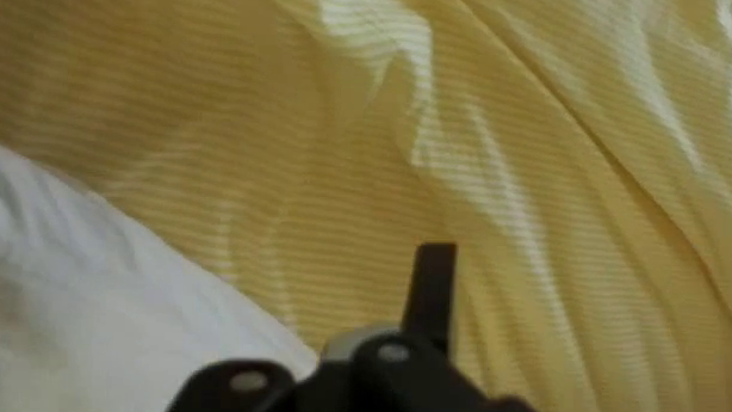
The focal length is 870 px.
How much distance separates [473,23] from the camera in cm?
64.6

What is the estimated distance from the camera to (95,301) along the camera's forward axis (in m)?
0.429

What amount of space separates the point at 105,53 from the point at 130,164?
6.8 cm

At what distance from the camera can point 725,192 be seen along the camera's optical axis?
0.880m

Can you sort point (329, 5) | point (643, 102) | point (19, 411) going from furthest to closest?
1. point (643, 102)
2. point (329, 5)
3. point (19, 411)

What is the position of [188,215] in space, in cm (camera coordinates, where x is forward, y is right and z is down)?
(57.7, -11.0, 0.6)

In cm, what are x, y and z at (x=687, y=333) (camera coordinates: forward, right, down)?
(96.7, 36.7, 14.7)

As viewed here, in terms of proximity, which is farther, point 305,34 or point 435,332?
point 305,34

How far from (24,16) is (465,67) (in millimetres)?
306

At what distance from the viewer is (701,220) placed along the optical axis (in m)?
0.893

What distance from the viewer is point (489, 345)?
78.7 centimetres

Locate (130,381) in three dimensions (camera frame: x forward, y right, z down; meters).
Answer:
(0.427, -0.106, 0.080)

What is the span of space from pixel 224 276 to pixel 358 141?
13.0cm

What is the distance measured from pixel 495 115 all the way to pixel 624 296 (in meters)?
0.292

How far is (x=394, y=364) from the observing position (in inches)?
4.68

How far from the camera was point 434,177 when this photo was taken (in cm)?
66.4

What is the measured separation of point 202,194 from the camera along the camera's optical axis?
1.897 feet

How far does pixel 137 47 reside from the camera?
518mm

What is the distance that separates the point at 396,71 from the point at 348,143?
0.070 metres

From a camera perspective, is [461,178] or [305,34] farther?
[461,178]

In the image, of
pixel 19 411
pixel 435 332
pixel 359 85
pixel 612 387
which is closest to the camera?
pixel 435 332

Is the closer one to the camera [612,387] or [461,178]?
[461,178]

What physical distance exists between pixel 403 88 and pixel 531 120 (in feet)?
0.531
